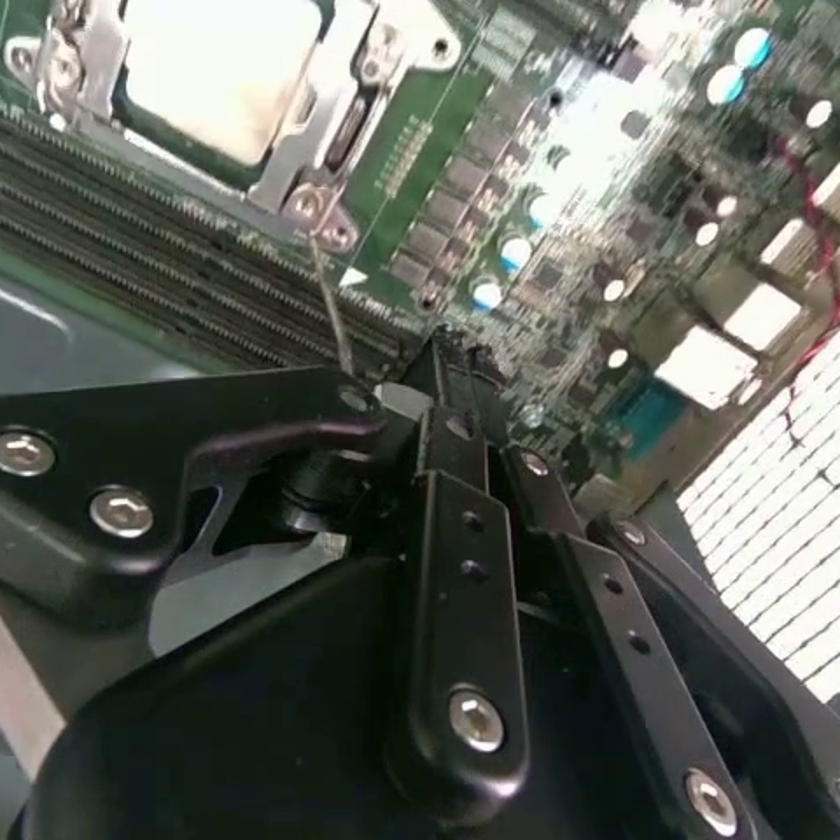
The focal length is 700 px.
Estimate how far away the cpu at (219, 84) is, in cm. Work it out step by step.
Real size ≈ 4.3 cm
Edge pixels: (126, 84), (294, 84)
Size in the image = 294 − 126 = 168 px
Depth = focal length × real size / size in the image = 700 × 4.3 / 168 = 17.9 cm
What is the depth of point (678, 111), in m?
0.180
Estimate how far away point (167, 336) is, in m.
0.218
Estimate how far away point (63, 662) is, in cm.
6.4
